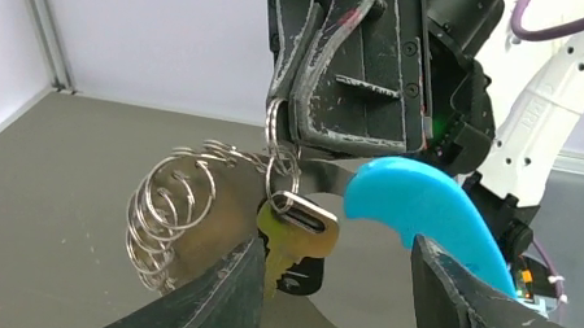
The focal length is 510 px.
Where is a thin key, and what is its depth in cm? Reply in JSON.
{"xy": [301, 232], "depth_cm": 14.6}
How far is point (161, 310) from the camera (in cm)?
9.1
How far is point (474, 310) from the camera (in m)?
0.090
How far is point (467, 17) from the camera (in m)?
0.296
